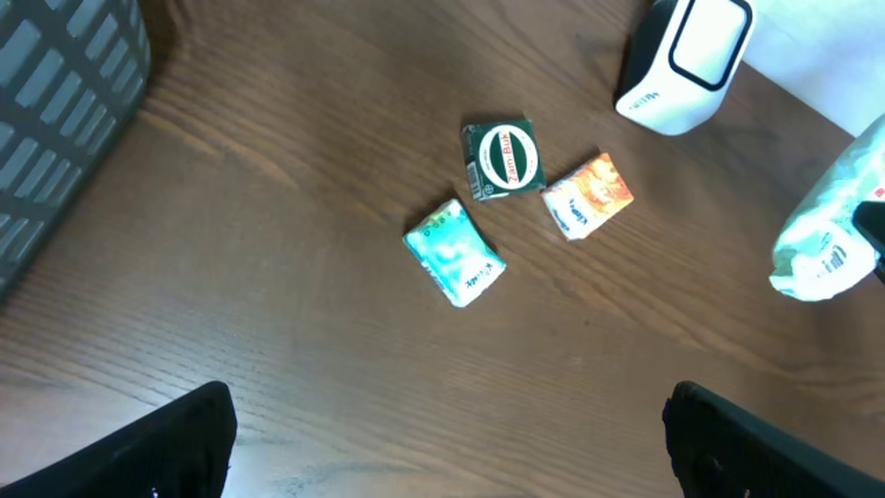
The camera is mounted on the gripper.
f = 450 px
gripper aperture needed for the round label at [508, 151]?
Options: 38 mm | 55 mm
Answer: 55 mm
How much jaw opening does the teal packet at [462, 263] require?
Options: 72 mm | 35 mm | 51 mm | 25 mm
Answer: 51 mm
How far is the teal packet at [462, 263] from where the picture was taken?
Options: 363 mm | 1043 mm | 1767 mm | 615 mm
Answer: 363 mm
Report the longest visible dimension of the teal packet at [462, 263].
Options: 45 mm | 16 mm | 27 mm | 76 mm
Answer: 76 mm
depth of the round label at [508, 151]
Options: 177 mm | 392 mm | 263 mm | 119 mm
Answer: 392 mm
